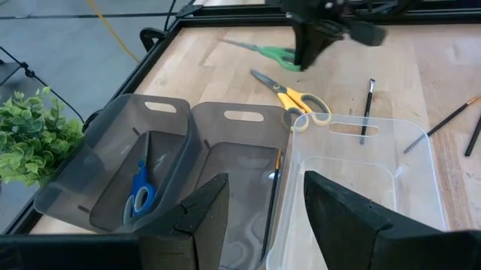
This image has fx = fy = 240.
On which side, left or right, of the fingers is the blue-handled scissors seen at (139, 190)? Left
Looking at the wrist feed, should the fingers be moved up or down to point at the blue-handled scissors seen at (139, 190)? Down
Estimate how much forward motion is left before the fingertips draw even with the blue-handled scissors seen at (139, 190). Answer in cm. 18.0 cm
